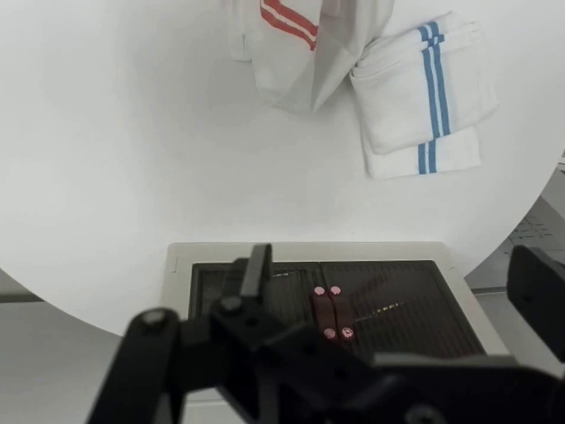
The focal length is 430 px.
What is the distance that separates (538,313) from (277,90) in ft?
1.250

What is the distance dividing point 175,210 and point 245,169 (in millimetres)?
126

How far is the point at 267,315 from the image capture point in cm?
11.3

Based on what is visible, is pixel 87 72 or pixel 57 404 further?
pixel 57 404

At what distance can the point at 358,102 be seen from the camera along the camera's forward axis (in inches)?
20.63

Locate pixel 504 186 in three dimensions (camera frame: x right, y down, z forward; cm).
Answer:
(36.2, -4.1, 68.6)

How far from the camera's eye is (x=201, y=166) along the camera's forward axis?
2.019ft

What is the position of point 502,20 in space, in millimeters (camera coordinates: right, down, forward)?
(274, -238, 523)

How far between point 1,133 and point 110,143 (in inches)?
5.09

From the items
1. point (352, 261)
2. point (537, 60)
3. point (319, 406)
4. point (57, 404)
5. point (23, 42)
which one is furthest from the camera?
point (57, 404)

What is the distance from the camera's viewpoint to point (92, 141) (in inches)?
22.85

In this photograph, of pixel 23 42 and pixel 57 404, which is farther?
pixel 57 404

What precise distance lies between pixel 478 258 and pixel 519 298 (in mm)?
704

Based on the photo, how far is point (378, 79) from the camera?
50.6cm

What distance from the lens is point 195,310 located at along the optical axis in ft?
1.959

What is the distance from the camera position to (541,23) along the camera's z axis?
530mm

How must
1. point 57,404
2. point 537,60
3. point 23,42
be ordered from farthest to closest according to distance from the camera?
point 57,404, point 537,60, point 23,42

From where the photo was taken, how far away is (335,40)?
470 mm

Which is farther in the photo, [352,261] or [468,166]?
[352,261]

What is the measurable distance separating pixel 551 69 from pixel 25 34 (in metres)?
0.656

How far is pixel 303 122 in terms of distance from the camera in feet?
1.925

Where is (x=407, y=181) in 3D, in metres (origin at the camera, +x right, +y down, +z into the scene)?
(0.194, -0.048, 0.660)

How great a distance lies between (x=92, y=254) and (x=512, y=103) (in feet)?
2.182
